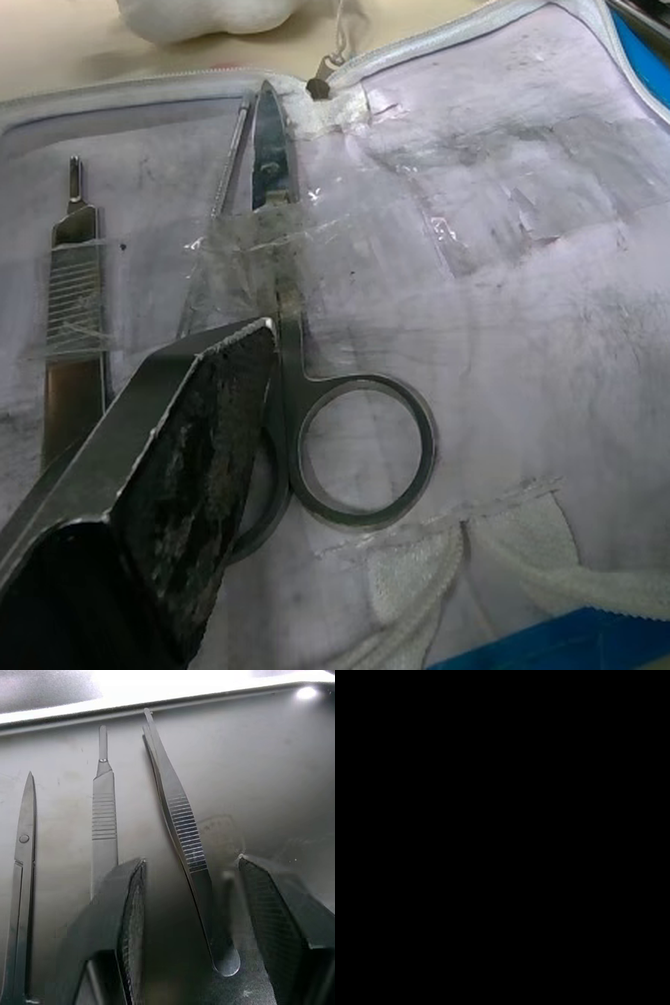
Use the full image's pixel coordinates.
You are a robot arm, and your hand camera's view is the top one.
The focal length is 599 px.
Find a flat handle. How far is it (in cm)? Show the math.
Pixel: (73, 289)
Opposite edges: (48, 313), (106, 315)
Size in pixels = √((106 - 48)² + (315 - 313)²) = 58 px
Actual size ≈ 1.1 cm
Distance = focal length × actual size / size in pixels = 599 × 1.1 / 58 = 11.4 cm
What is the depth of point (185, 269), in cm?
12.0
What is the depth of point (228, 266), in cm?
12.0
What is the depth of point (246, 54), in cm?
18.9
